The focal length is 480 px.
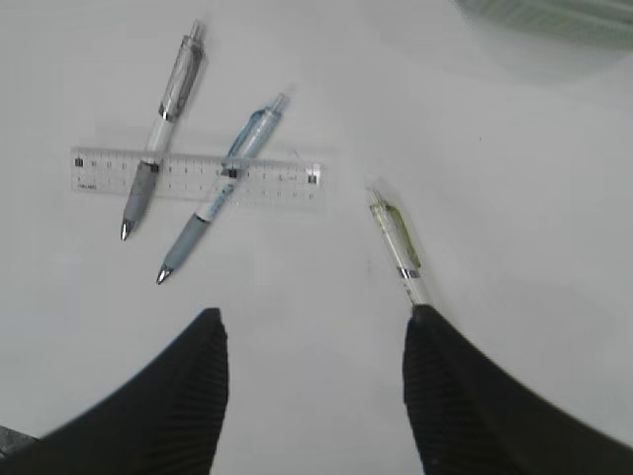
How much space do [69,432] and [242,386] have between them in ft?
0.906

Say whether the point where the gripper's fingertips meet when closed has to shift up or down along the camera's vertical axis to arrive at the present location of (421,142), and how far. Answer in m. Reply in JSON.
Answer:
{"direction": "up", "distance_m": 0.072}

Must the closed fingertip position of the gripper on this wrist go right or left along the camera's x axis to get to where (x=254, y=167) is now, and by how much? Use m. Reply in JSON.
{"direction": "left", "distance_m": 0.039}

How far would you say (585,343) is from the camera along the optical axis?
0.988 ft

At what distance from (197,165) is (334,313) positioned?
13.0 cm

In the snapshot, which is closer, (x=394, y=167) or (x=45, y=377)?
(x=394, y=167)

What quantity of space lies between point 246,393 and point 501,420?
0.286m

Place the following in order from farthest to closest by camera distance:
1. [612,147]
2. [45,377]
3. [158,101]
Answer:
[45,377] → [158,101] → [612,147]

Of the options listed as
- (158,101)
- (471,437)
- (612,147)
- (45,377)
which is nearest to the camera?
(471,437)

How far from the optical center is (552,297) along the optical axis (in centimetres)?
30.0

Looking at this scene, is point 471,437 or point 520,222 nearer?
point 471,437

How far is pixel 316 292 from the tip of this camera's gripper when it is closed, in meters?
0.198

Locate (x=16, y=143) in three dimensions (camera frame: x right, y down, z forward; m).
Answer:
(-0.203, -0.050, 0.329)

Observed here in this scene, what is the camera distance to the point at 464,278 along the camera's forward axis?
0.305 m

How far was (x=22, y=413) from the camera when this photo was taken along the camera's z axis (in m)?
0.356

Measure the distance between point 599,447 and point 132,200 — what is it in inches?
11.75

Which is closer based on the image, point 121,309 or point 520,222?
point 520,222

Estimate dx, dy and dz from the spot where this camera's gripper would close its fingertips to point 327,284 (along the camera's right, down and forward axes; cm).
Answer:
(0.7, 1.7, 19.5)

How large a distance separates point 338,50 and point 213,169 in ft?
0.351

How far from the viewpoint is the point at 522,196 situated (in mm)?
295

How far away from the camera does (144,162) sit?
0.309m

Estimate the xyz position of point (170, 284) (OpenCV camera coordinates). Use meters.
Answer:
(-0.100, 0.044, 0.329)

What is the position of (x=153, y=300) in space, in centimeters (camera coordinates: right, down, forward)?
(-11.2, 5.5, 33.2)

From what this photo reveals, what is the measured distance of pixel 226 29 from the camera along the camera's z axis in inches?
11.97

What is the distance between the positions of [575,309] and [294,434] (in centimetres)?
19.9

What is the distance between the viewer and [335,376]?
12.73 inches

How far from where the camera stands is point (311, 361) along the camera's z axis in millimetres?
324
